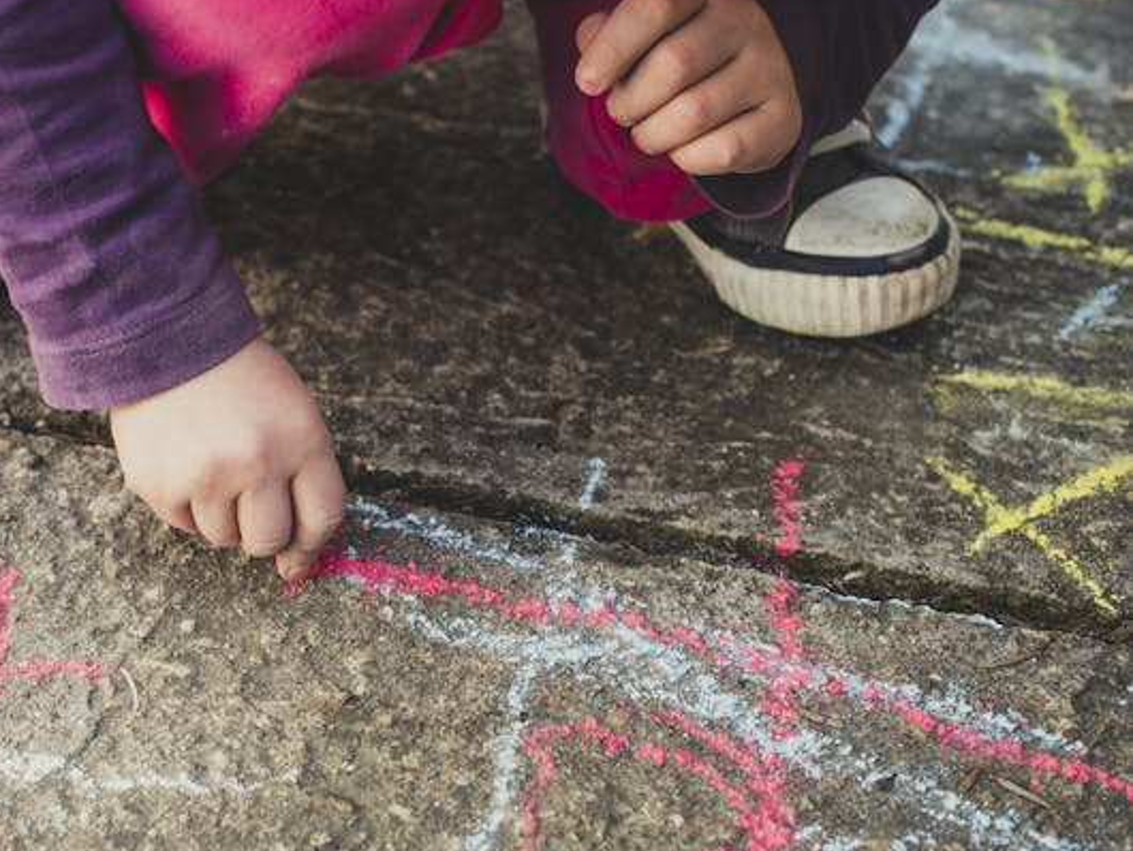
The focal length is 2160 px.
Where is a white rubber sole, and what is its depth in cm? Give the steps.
Location: (828, 291)
Endpoints: (708, 279), (948, 298)
Size in pixels = sqrt((948 - 708)^2 + (298 - 279)^2) = 241 px
Actual size ≈ 7.3 cm
Depth = focal length * actual size / size in pixels = 2160 * 7.3 / 241 = 65.4 cm
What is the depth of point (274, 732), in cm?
56.0
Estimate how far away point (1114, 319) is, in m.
0.670
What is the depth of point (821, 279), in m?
0.650
